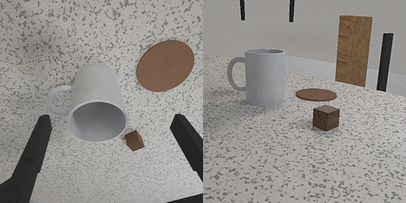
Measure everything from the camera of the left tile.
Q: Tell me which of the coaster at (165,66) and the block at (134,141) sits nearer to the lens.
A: The coaster
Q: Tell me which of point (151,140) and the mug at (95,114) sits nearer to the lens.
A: The mug at (95,114)
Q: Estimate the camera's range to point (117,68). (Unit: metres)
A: About 0.266 metres
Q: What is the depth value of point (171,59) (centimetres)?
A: About 25.8 centimetres
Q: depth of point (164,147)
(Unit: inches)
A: About 16.2 inches
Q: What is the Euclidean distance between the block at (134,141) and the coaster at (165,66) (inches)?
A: About 6.8 inches
